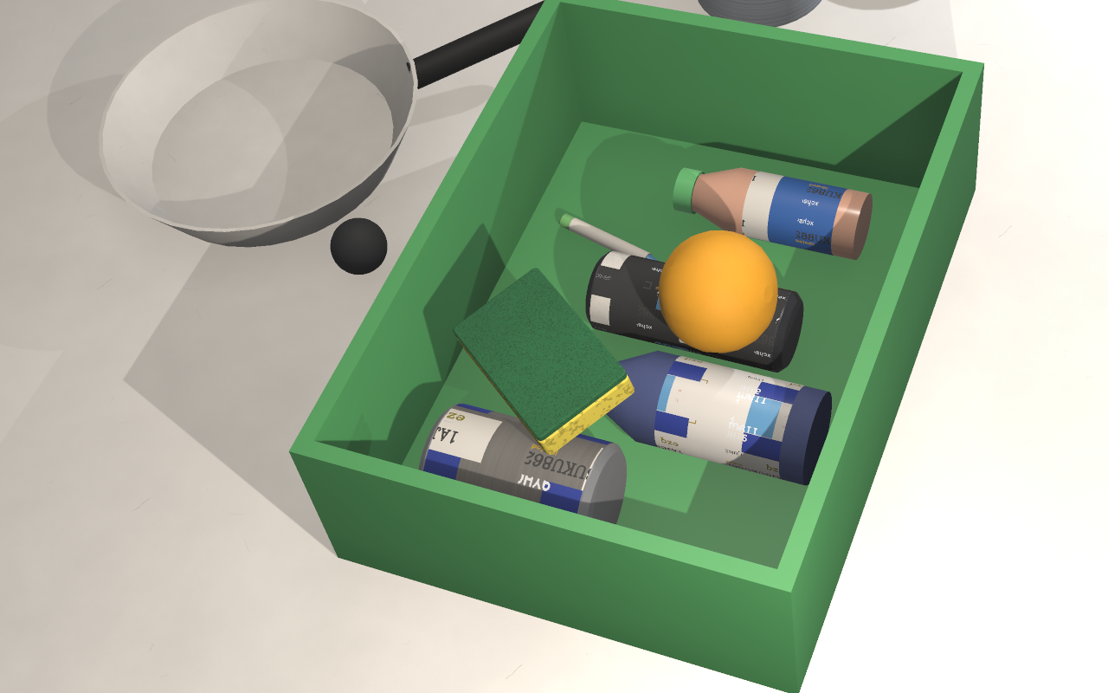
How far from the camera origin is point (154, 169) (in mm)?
1342

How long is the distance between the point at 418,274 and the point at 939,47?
0.457m

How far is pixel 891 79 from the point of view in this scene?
1156 mm

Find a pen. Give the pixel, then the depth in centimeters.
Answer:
(602,236), 122.8 centimeters

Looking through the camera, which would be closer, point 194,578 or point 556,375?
point 556,375

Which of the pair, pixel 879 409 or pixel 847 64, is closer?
pixel 879 409

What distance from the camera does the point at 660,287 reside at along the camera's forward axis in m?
1.079

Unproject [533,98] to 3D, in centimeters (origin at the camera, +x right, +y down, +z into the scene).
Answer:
(-1.4, -16.9, 121.4)

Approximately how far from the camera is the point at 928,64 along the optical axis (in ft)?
3.723

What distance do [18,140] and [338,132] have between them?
261 mm

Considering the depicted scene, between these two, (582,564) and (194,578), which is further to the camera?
(194,578)

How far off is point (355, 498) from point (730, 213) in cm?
33.3

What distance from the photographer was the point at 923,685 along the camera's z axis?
1.009 metres

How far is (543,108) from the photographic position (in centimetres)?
123.5

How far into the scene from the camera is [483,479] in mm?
1051

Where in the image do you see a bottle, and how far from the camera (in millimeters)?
(778, 209), 1180 millimeters

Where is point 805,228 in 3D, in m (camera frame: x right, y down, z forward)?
(0.166, -0.078, 1.176)

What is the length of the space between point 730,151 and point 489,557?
1.290 ft

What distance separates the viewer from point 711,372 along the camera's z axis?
1087mm
